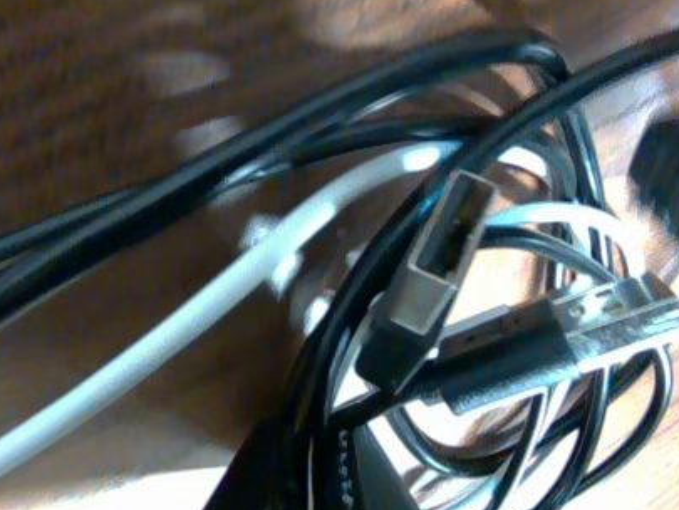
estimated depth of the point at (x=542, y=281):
110 millimetres
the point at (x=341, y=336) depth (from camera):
84 millimetres
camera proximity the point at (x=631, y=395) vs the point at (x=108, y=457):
The point at (x=108, y=457)
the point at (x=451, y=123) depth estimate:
82 millimetres
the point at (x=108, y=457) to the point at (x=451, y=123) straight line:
73 millimetres
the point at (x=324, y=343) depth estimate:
84 millimetres
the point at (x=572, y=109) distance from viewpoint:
88 millimetres
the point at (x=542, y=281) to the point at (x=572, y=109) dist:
36 millimetres
